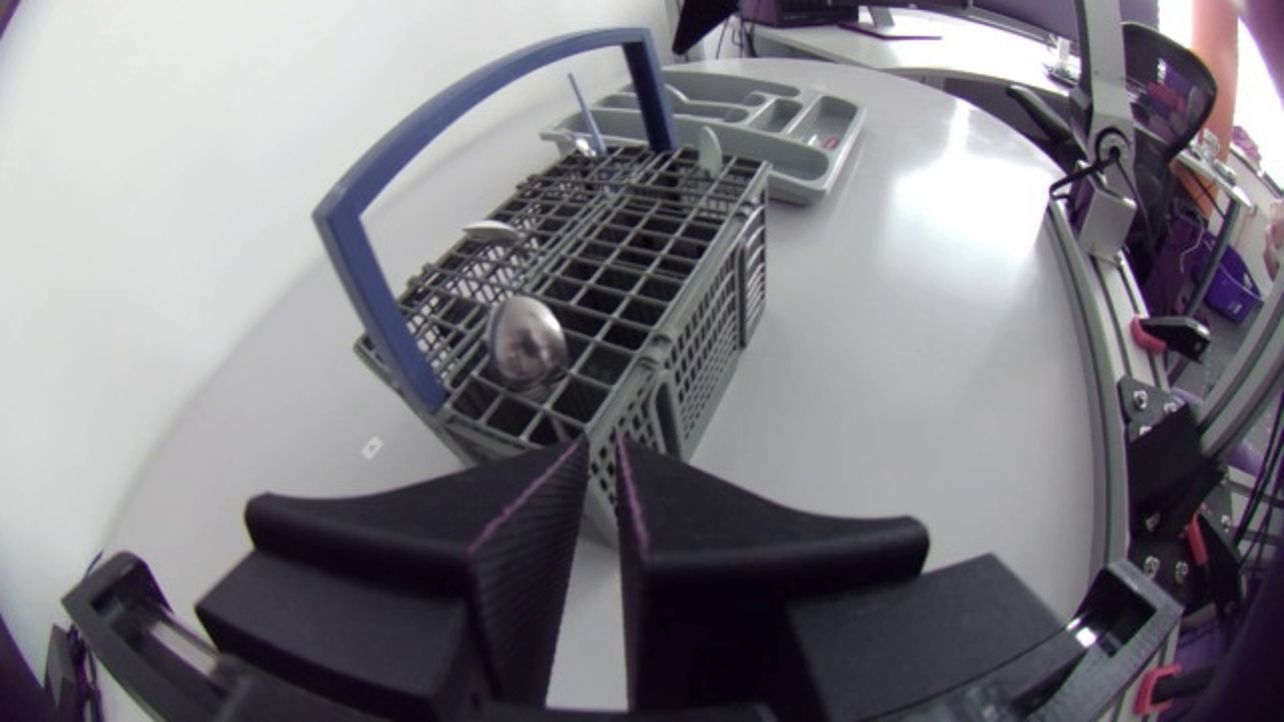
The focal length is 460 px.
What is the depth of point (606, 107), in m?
0.605
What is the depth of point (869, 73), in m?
0.722
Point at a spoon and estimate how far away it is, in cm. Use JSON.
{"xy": [526, 335], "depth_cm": 15.6}
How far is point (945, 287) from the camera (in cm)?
30.9
